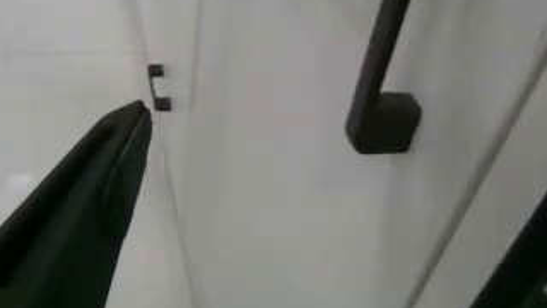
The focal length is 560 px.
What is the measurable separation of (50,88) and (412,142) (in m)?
1.037

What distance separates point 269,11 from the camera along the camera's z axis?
1.124ft

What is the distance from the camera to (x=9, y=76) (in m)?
1.118

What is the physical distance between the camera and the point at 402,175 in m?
0.190

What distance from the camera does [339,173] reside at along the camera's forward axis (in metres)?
0.248

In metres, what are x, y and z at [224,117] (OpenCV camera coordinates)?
(-0.041, -0.031, 0.480)

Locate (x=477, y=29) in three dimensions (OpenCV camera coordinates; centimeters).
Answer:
(5.5, -3.3, 14.5)

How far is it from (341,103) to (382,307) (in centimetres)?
8.6

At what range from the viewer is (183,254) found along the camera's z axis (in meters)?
0.840

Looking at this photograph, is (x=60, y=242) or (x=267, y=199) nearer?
(x=60, y=242)

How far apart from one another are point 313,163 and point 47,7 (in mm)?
1179

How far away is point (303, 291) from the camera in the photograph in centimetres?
30.9

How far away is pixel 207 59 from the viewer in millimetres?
535

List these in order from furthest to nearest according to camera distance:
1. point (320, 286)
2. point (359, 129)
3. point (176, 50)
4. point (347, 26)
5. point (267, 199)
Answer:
point (176, 50) > point (267, 199) > point (320, 286) > point (347, 26) > point (359, 129)

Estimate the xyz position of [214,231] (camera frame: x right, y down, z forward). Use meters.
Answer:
(-0.057, 0.077, 0.563)

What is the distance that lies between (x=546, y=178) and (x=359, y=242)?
10.9 cm

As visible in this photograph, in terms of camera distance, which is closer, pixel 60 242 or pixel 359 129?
pixel 60 242

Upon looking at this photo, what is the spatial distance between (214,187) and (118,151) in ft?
1.432

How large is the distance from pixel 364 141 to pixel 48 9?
1258 millimetres

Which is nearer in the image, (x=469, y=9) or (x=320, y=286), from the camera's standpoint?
(x=469, y=9)

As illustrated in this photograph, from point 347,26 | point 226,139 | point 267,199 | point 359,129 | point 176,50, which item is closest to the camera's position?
point 359,129

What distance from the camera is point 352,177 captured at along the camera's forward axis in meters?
0.233

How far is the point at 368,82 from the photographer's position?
16.9 cm
